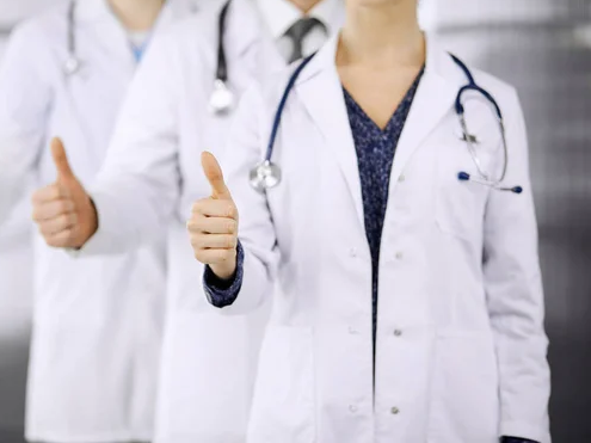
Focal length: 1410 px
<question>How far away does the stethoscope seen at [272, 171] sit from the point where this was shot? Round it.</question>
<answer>The stethoscope seen at [272, 171] has a depth from the camera of 2.0 m.</answer>
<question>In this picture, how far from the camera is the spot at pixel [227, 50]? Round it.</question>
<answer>The spot at pixel [227, 50] has a depth from the camera of 2.3 m.</answer>
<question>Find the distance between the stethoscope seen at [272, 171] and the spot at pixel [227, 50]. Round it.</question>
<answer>The spot at pixel [227, 50] lies at a distance from the stethoscope seen at [272, 171] of about 0.4 m.</answer>
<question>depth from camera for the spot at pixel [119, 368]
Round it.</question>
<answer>The spot at pixel [119, 368] is at a depth of 2.5 m.</answer>
